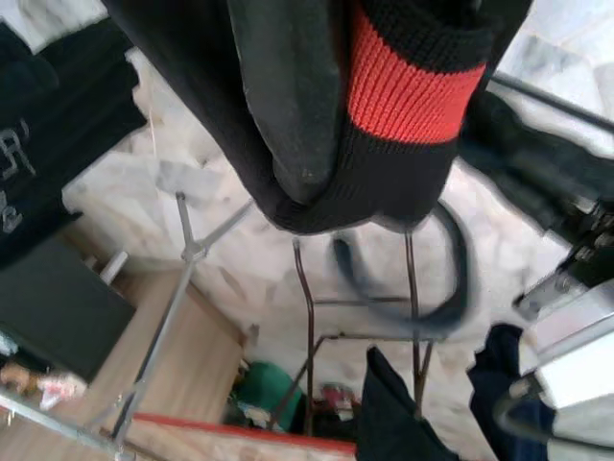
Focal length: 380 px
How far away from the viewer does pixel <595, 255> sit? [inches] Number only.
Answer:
7.6
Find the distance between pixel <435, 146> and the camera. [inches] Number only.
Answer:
2.7
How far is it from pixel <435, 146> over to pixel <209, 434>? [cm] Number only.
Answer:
104.3
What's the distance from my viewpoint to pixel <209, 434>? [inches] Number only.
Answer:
37.2
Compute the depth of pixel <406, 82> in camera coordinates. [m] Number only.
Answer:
0.065
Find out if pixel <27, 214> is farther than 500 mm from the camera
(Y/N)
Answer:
Y
